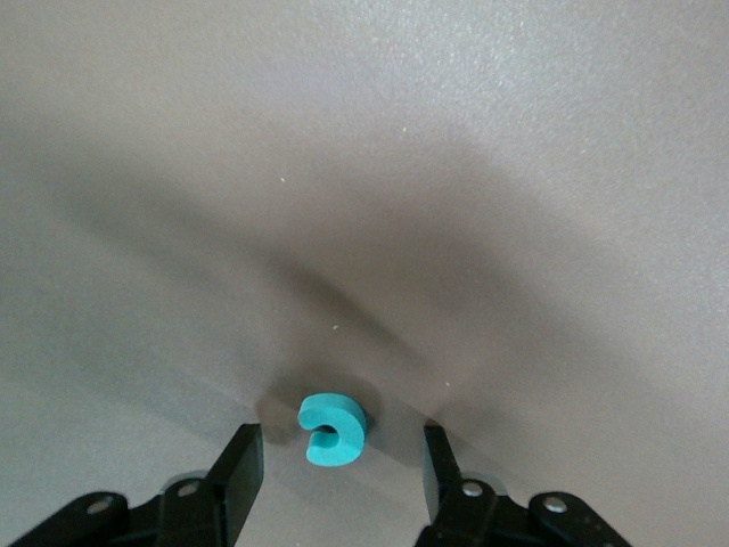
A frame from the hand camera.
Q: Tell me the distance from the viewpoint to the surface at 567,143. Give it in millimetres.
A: about 118 millimetres
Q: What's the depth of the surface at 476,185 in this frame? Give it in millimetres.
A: about 124 millimetres
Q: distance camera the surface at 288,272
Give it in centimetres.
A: about 13.7 centimetres
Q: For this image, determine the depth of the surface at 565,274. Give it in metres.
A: about 0.130 metres
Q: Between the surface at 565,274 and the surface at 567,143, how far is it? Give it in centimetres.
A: about 3.7 centimetres
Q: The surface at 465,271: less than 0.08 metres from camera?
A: no
